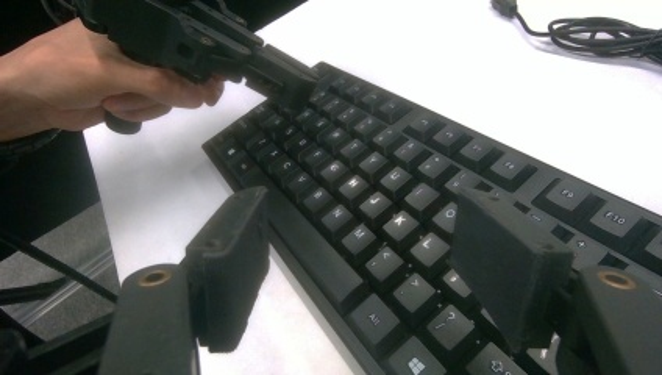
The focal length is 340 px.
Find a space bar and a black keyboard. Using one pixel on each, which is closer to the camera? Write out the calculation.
Space bar: pixel (341, 285), depth: about 15.5 cm
Black keyboard: pixel (364, 161), depth: about 19.9 cm
Comparison: 15.5 < 19.9
Closer to the camera: space bar
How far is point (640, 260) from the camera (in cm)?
12.6
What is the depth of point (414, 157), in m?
0.19
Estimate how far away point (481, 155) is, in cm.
17.5
